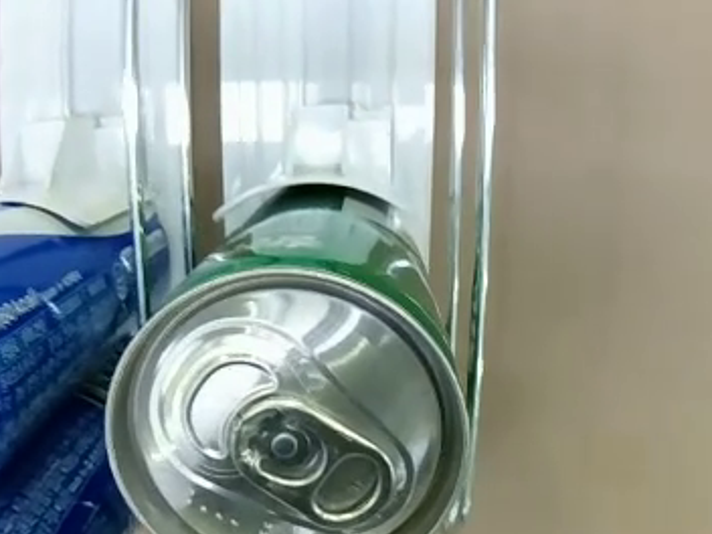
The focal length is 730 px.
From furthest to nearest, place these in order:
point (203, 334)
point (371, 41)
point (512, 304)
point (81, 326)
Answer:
point (512, 304)
point (371, 41)
point (81, 326)
point (203, 334)

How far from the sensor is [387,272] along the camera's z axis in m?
0.117

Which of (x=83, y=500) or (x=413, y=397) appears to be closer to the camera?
(x=413, y=397)

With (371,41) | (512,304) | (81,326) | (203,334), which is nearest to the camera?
(203,334)

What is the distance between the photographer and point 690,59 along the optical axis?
220 millimetres

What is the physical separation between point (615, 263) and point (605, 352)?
0.032 metres

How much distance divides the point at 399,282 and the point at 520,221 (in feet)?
0.423

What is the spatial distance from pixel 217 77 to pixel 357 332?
0.146 m

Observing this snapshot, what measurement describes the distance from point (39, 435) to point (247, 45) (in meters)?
0.128

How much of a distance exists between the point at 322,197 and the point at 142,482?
86 mm

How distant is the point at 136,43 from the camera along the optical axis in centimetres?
21.7

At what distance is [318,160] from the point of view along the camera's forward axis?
19.5cm

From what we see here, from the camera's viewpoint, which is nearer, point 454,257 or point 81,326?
point 81,326

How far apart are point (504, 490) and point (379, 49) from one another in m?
0.160

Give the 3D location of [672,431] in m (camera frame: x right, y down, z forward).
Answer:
(0.118, 0.059, 0.251)

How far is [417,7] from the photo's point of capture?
21.4 centimetres

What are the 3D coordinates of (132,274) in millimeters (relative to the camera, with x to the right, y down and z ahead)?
(-60, 1, 192)

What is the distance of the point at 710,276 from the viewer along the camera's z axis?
237 mm

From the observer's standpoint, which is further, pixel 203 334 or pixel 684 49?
pixel 684 49

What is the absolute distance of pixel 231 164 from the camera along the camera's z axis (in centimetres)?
22.4

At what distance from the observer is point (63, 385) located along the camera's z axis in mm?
147

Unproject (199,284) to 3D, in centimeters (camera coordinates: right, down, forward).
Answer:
(-2.1, 0.2, 9.6)

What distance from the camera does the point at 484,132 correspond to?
22.7cm
